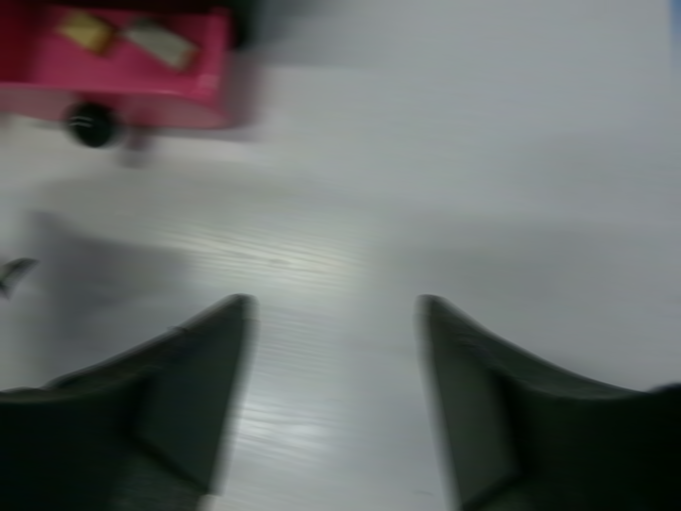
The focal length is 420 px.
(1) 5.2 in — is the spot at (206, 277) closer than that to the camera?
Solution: Nope
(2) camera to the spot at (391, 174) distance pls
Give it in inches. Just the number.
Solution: 11.1
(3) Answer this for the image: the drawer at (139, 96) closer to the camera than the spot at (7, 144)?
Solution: Yep
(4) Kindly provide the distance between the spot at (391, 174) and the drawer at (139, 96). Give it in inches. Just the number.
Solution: 6.6
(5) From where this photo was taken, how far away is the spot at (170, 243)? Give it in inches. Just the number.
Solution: 11.5
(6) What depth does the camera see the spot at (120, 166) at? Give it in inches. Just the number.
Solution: 12.1
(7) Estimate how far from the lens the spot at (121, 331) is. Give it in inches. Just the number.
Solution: 11.3
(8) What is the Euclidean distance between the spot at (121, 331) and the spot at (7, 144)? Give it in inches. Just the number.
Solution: 7.1
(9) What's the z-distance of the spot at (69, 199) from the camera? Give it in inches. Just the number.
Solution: 12.1
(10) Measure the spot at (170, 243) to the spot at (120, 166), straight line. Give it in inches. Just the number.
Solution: 2.9
